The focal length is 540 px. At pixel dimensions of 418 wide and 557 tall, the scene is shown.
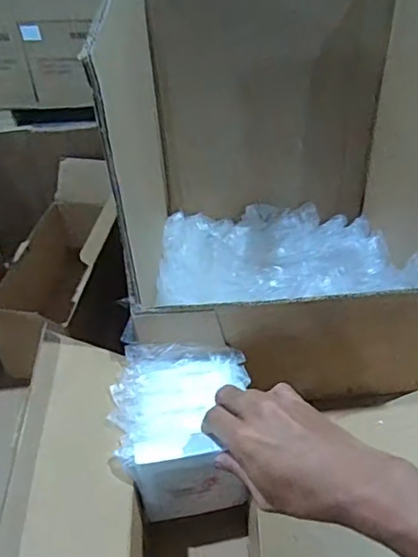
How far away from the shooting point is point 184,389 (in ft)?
1.566

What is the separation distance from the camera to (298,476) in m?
0.329

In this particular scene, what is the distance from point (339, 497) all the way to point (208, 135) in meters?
0.500

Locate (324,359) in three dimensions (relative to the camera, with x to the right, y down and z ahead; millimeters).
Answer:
(118, 83, 542)

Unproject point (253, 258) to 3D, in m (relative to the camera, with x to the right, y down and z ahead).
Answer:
(0.056, -0.023, 0.680)

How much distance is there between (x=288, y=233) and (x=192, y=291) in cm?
18.7

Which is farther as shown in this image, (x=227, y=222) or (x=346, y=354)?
(x=227, y=222)

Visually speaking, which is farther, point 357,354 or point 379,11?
point 379,11

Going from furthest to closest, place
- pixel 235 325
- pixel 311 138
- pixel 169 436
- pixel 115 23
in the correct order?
pixel 311 138 → pixel 115 23 → pixel 235 325 → pixel 169 436

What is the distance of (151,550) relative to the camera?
46.8 centimetres

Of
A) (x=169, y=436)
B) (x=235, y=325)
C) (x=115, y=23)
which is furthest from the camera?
(x=115, y=23)

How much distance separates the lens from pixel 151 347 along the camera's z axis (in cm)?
50.5

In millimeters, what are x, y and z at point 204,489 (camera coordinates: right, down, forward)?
(-4, 174, 433)

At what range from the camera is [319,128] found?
0.713m

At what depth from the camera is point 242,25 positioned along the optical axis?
636mm

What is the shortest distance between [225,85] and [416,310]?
35.3 cm

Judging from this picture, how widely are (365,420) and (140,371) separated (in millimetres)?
249

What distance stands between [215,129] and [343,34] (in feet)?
0.591

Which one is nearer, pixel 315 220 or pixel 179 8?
pixel 179 8

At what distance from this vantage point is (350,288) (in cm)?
62.4

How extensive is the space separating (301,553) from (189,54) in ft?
1.749

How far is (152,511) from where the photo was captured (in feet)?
1.417

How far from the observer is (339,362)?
546 millimetres
